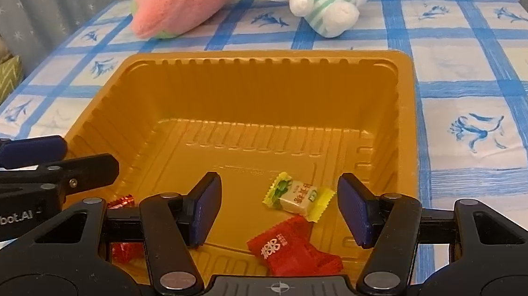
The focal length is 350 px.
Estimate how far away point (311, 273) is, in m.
0.180
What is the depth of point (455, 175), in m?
0.240
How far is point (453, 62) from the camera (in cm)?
34.3
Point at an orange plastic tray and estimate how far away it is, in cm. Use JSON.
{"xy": [315, 116], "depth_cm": 29.5}
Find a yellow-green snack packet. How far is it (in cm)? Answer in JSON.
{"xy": [292, 196], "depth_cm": 23.9}
